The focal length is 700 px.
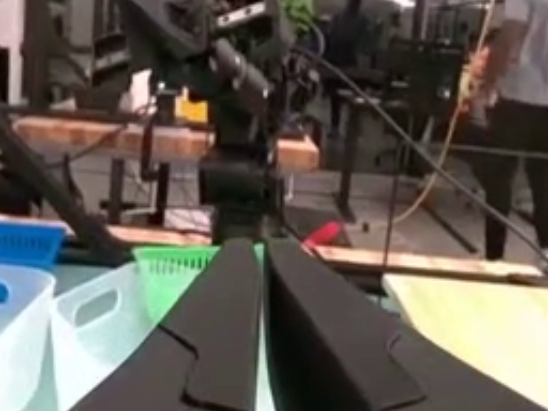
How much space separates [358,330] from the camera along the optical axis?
78 millimetres

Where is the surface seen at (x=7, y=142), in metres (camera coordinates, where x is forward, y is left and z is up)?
(0.693, 0.273, 0.064)

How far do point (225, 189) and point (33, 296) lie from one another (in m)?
0.271

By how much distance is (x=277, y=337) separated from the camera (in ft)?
0.306

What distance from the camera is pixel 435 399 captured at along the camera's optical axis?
0.213 ft

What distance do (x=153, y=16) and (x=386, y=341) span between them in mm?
484

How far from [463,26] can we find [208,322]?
3705 millimetres

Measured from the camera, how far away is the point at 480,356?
1.853 feet

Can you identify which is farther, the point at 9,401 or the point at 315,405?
the point at 9,401

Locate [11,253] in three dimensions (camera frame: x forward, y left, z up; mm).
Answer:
(668, 256, -47)

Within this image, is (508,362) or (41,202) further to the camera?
(41,202)

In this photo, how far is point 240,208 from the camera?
0.747 metres

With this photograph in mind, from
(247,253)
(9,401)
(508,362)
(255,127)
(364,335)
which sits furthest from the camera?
(255,127)

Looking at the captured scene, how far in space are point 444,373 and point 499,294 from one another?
675 millimetres

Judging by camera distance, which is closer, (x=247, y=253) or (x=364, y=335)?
(x=364, y=335)

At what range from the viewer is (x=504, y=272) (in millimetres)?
859

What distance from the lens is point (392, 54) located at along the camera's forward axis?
11.359 feet

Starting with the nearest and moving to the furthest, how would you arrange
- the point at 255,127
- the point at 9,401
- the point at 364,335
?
the point at 364,335 → the point at 9,401 → the point at 255,127

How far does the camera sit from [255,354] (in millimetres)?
72

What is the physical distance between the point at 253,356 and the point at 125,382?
0.52 inches

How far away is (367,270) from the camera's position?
787 millimetres

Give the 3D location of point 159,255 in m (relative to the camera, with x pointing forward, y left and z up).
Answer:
(0.649, 0.107, -0.046)

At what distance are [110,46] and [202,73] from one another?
9.2 centimetres
